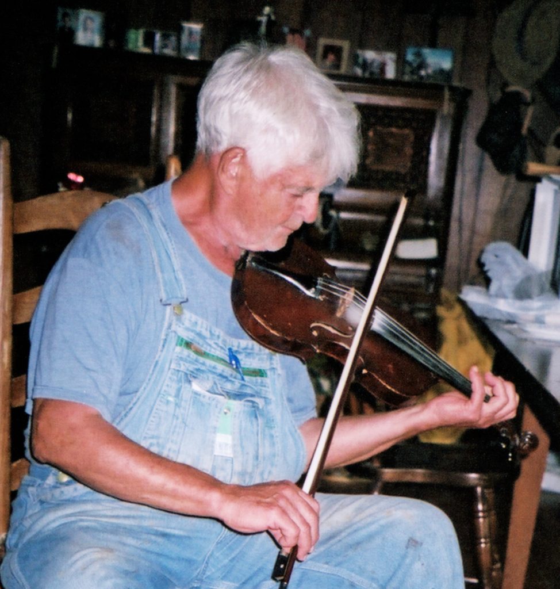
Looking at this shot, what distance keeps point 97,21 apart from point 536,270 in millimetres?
2537

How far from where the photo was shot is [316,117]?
1125 mm

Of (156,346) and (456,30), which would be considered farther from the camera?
(456,30)

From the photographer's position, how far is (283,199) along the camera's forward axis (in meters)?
1.17

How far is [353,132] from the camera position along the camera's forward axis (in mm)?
1197

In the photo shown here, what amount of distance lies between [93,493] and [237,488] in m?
0.25

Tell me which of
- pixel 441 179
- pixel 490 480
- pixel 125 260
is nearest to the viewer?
pixel 125 260

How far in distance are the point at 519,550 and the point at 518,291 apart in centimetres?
68

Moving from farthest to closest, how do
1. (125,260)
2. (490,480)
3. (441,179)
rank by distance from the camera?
1. (441,179)
2. (490,480)
3. (125,260)

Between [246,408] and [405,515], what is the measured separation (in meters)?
0.31

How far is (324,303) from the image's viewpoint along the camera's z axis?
137 cm

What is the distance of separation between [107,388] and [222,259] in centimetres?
37

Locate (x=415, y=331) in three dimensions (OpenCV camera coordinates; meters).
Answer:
(0.29, 0.08, 1.45)

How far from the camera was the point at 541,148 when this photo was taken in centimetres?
355

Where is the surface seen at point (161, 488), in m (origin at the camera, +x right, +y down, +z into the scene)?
(-0.16, 0.25, 0.89)

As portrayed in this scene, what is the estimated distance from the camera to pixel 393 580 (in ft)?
3.52

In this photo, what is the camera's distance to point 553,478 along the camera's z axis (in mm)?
2920

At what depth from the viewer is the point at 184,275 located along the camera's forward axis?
112 centimetres

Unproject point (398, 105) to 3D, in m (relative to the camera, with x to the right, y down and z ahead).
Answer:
(0.55, -0.88, 3.14)

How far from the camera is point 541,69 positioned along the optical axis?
3.30 meters

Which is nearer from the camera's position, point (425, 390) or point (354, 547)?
point (354, 547)

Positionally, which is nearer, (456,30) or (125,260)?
(125,260)

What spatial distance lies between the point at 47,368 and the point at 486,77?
127 inches
